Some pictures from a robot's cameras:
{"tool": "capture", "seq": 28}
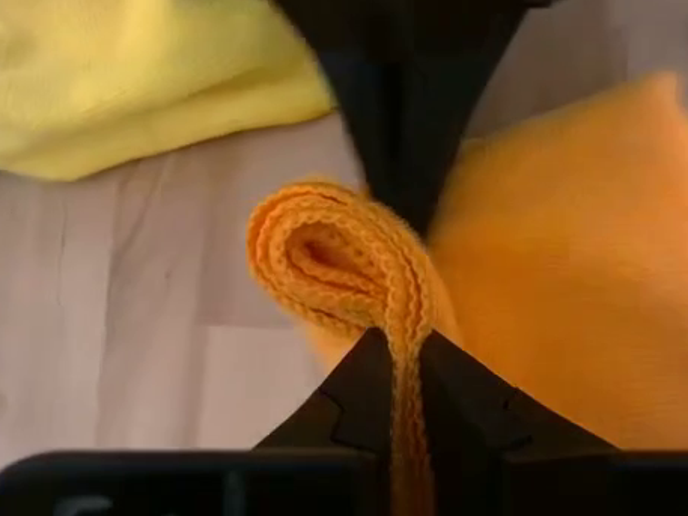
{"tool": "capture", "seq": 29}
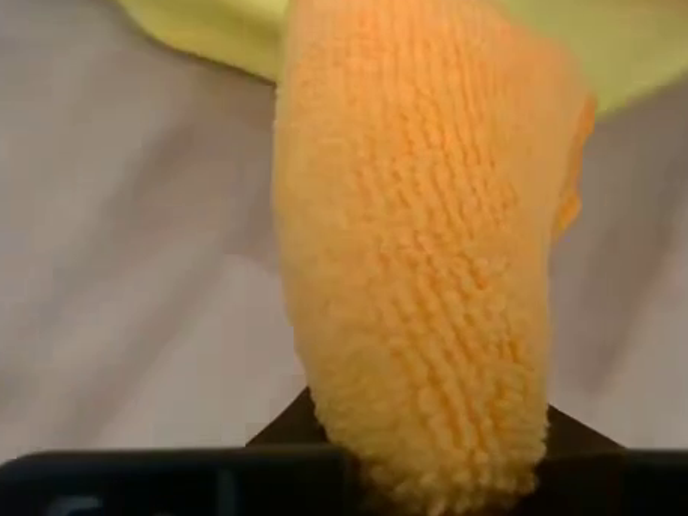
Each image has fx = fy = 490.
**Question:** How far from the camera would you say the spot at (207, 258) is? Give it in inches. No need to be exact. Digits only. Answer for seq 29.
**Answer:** 7

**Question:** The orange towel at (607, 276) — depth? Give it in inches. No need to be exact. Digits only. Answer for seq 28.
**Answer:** 5

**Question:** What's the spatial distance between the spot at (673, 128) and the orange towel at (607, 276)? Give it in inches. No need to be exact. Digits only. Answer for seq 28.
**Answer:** 2

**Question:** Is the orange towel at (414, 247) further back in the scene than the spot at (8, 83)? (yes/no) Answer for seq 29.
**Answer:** No.

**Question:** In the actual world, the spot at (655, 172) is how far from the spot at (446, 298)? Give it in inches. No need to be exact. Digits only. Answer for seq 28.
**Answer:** 3

